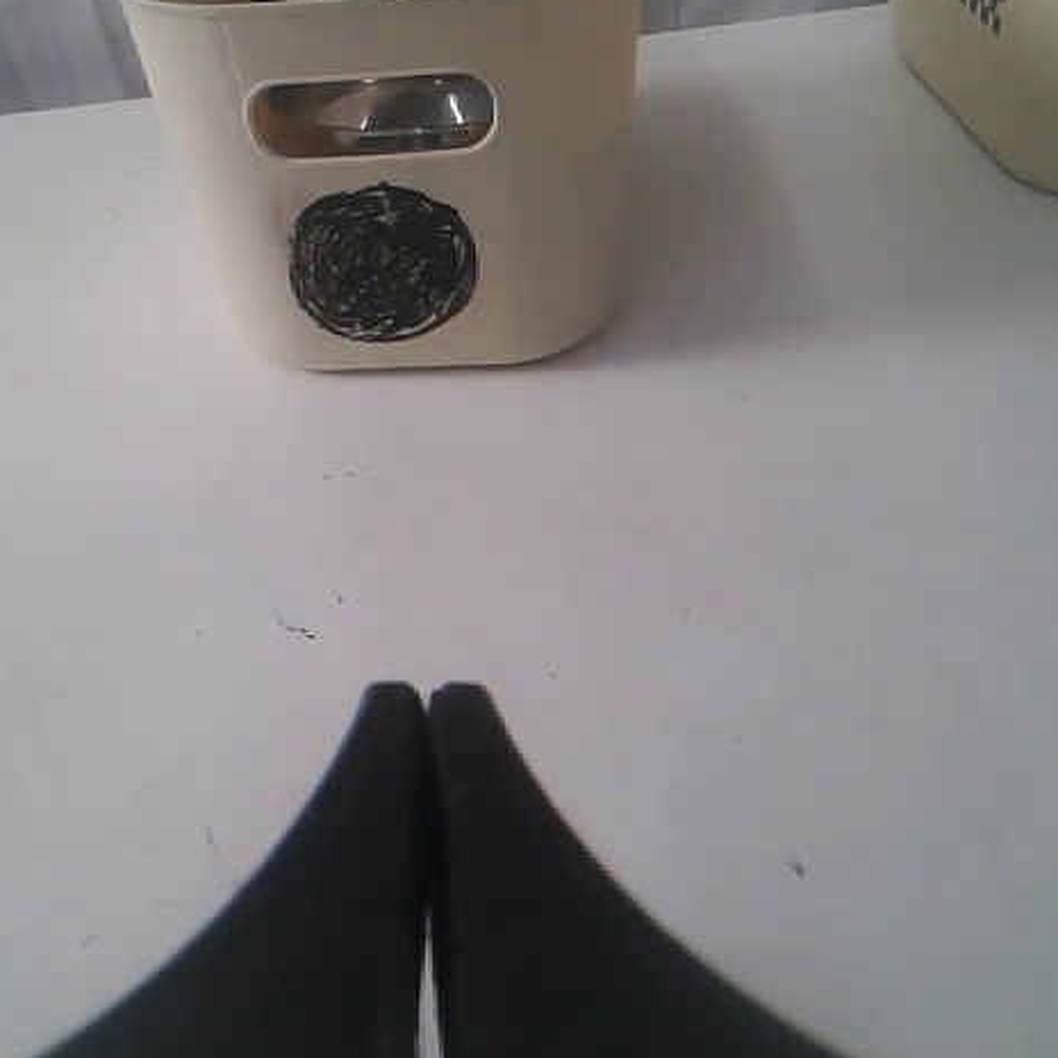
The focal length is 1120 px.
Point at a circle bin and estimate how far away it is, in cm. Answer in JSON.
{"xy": [401, 162], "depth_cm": 36.3}
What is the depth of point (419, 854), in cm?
8.8
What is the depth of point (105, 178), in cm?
60.2
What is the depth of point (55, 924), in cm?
26.6
